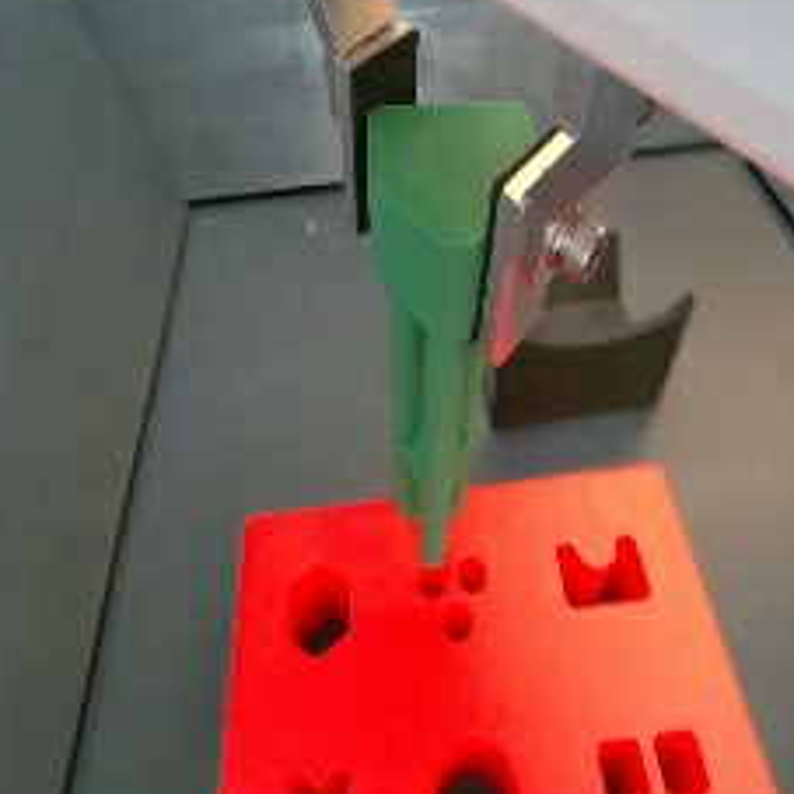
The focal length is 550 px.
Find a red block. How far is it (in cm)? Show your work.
Pixel: (568, 652)
Edge pixels: (236, 640), (722, 640)
Size in pixels = 722 - 236 = 486 px
Physical size ≈ 22.8 cm
Distance from the camera = focal length * physical size / size in pixels = 550 * 22.8 / 486 = 25.8 cm
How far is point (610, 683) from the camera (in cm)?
24.4
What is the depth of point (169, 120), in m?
0.51
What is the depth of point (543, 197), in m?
0.10
